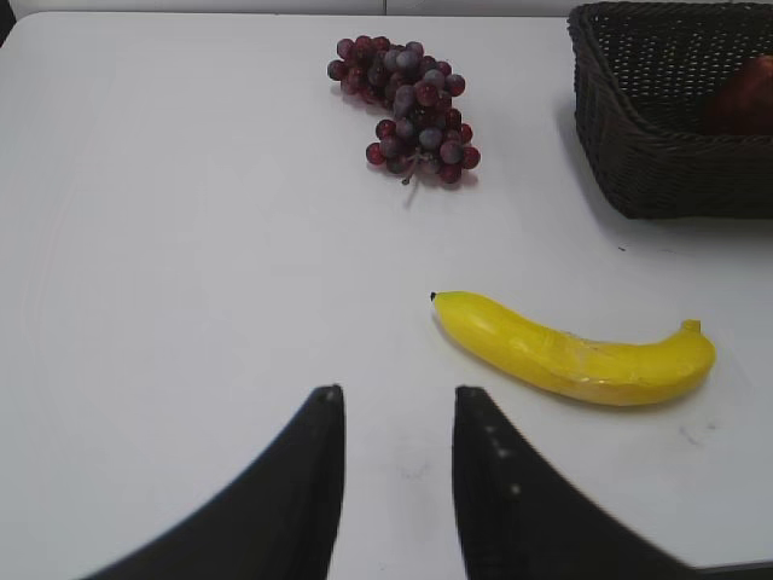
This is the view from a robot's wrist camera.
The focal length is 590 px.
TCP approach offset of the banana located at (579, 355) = 7.5 inches
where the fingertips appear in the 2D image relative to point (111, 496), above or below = above
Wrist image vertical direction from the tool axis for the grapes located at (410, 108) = up
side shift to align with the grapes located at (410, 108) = right 0.5 inches
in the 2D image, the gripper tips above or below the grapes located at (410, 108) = below
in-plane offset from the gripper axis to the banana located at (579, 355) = right 4.0 inches, down 3.5 inches
